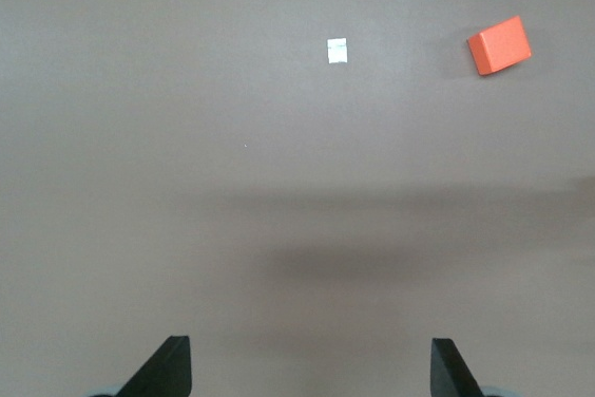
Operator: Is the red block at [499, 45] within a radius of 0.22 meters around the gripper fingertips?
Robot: No.
